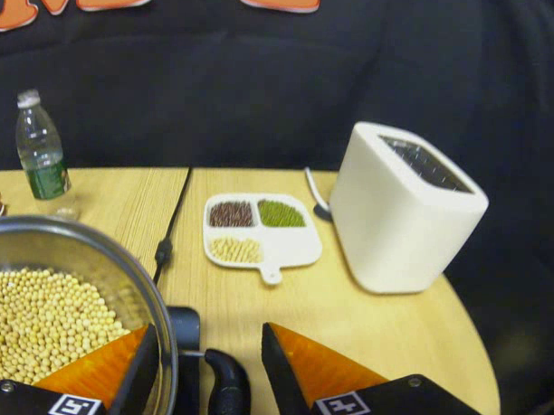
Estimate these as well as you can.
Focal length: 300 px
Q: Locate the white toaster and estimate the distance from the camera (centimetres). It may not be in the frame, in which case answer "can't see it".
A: x=402, y=208, 28.3 cm
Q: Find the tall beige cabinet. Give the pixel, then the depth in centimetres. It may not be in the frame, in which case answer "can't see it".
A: can't see it
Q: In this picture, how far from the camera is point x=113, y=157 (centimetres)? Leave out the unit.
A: 58.5
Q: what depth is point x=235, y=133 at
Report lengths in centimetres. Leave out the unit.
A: 61.8
